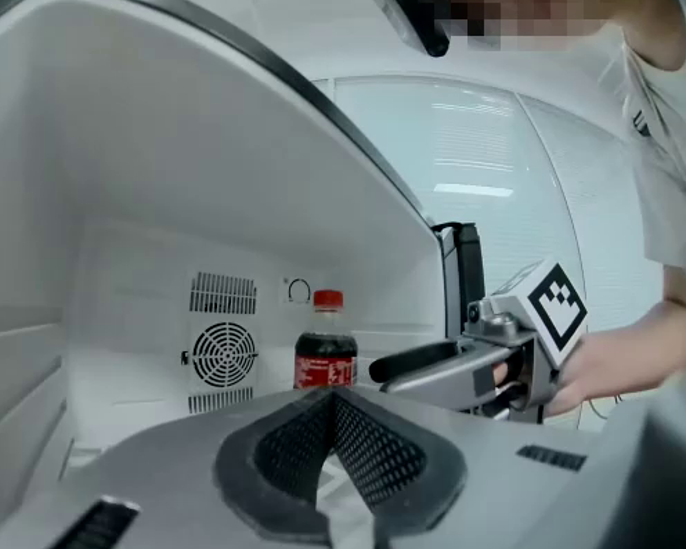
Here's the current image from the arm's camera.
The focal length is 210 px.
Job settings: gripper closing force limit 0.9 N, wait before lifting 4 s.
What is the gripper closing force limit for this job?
0.9 N
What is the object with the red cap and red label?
A bottle of dark soda
Which of the point at (263, 183) and the bottle at (324, 347) is at the greater distance from the camera? Answer in a sentence.
Measured from the camera, the farther of the point at (263, 183) and the bottle at (324, 347) is the bottle at (324, 347).
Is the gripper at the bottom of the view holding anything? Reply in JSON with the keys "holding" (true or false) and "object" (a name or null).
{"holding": false, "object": null}
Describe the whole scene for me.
The camera looks past a dark, textured gripper into the white interior of a fridge, where a bottle of dark drink stands near vents in the back wall. On the right, a person's hand is by a metal device with a black and white square marker on it. Behind that are pale, glassy panels.
In this picture, how far from the camera is the round fan grille at (220, 351) in centimetres? Answer in a sentence.
The depth of the round fan grille at (220, 351) is 21.4 cm.
